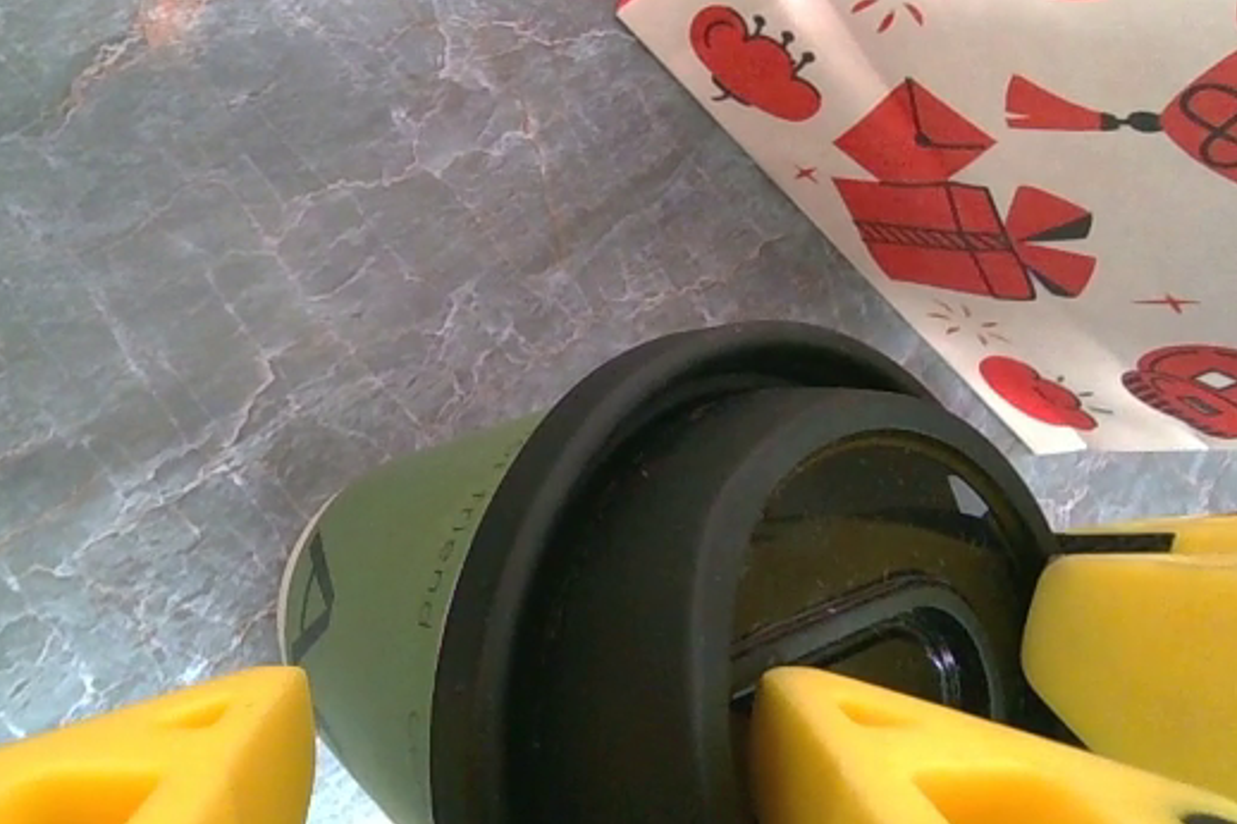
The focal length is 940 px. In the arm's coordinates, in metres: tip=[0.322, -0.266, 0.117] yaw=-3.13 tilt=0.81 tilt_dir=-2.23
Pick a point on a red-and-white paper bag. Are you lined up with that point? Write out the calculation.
Red-and-white paper bag: at (985, 15)
Going straight down, the gripper lands at: (530, 710)
Gap right in the image ≈ 0.121 m
Gap up in the image ≈ 0.118 m
Image right, in the arm's axes = (cos(yaw), sin(yaw)) = (cos(-3.13), sin(-3.13)) = (-1.000, -0.012)
Image up, in the arm's axes = (-sin(yaw), cos(yaw)) = (0.012, -1.000)
Move = gap right · image right + gap up · image up = 0.121 · (-1.000, -0.012) + 0.118 · (0.012, -1.000) = (-0.120, -0.119) m
Goal = tip + move = (0.322, -0.266) + (-0.120, -0.119) = (0.202, -0.385) m
Length of the move = √((-0.120)² + (-0.119)²) = 0.169 m
Lined up (within 0.02 m)? 0.169 ≥ 0.02, so no
